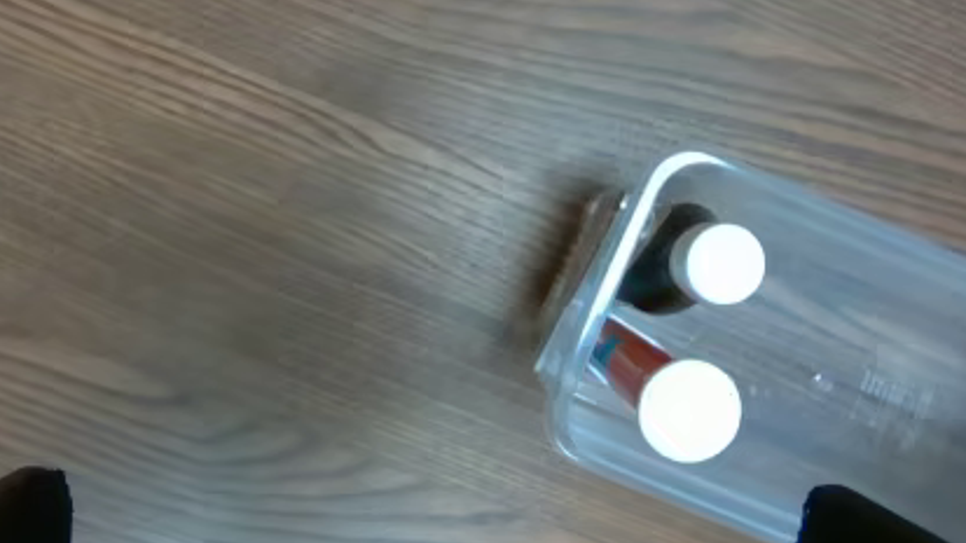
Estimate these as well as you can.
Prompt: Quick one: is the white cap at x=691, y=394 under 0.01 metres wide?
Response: No

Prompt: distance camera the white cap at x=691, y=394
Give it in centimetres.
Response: Estimated at 25.3 centimetres.

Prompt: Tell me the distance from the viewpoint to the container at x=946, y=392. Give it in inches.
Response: Estimated at 16.0 inches.

